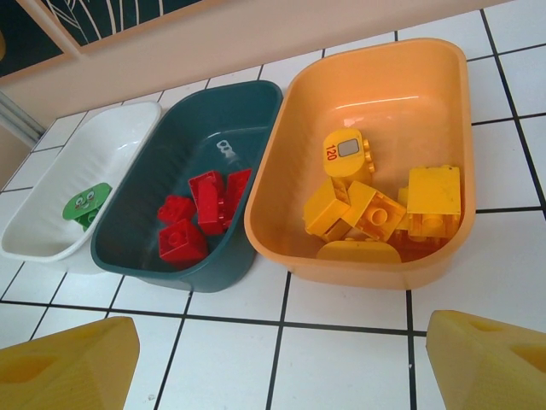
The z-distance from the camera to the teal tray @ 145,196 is 38.6 centimetres.
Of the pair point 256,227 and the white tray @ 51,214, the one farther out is the white tray @ 51,214.
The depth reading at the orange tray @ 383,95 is 36.9 centimetres.
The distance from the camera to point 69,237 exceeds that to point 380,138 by 10.5 centimetres.
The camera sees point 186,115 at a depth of 42.9 centimetres.
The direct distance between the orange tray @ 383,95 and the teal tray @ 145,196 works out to 29.1 centimetres.
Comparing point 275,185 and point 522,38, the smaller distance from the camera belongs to point 275,185.
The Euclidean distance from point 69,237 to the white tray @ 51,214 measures 3.8 centimetres.
